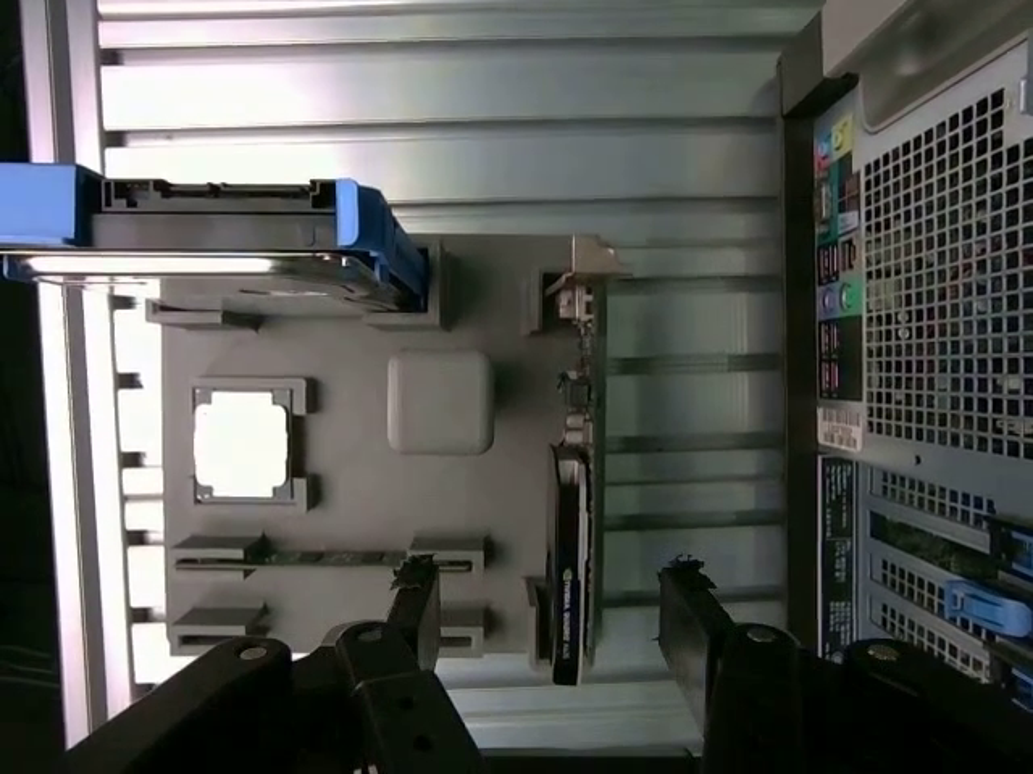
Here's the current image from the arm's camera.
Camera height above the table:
31.7 centimeters
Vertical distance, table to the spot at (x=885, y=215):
6.7 centimeters
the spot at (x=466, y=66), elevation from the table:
0.0 centimeters
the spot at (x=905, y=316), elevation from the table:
8.0 centimeters
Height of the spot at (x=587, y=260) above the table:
12.5 centimeters
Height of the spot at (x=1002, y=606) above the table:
13.4 centimeters
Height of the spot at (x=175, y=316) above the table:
4.6 centimeters
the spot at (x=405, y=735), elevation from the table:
24.4 centimeters
